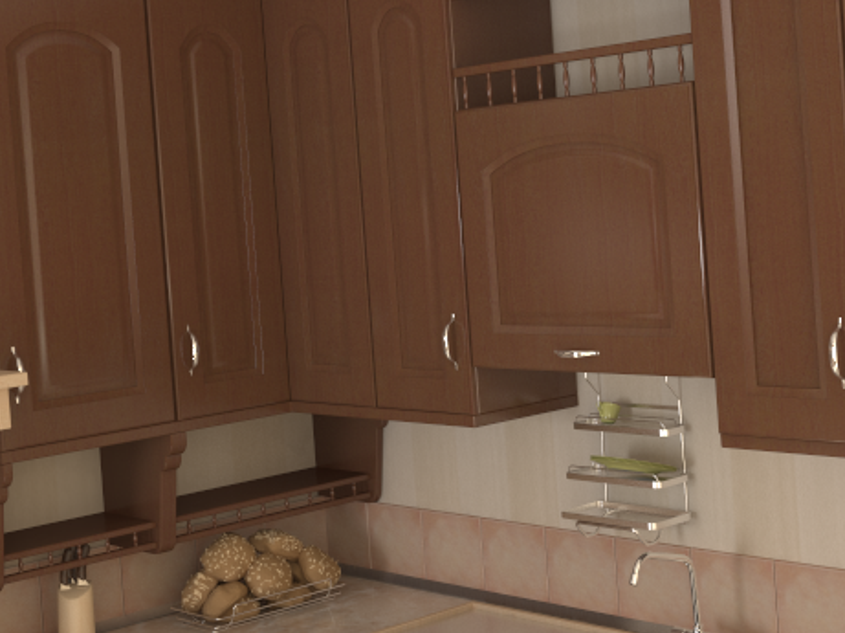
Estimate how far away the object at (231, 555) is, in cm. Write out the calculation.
Opposite edges: (241, 535), (215, 580)
Real size: about 11.5 cm
Size in the image = sqrt((241 - 215)^2 + (580 - 535)^2) = 52 px
Focal length: about 1630 px
Depth = focal length * real size / size in the image = 1630 * 11.5 / 52 = 360.5 cm
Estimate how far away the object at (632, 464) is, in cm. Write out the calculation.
Opposite edges: (590, 459), (674, 470)
Real size: about 16.8 cm
Size in the image = sqrt((674 - 590)^2 + (470 - 459)^2) = 85 px
Depth = focal length * real size / size in the image = 1630 * 16.8 / 85 = 322.2 cm
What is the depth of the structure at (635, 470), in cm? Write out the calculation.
Opposite edges: (669, 377), (667, 529)
Real size: about 30.5 cm
Size in the image = sqrt((669 - 667)^2 + (529 - 377)^2) = 152 px
Depth = focal length * real size / size in the image = 1630 * 30.5 / 152 = 327.1 cm
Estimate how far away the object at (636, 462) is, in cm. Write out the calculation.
Opposite edges: (590, 459), (672, 468)
Real size: about 16.4 cm
Size in the image = sqrt((672 - 590)^2 + (468 - 459)^2) = 82 px
Depth = focal length * real size / size in the image = 1630 * 16.4 / 82 = 326.0 cm
